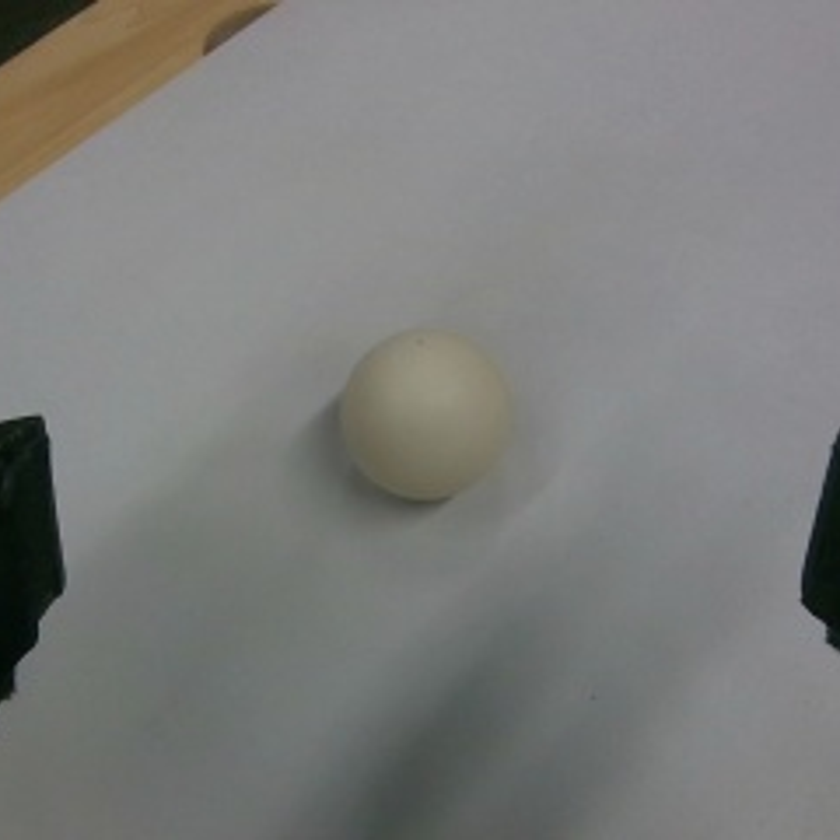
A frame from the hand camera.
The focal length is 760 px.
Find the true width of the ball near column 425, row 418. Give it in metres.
0.039
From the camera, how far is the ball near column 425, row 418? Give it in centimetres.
16.5
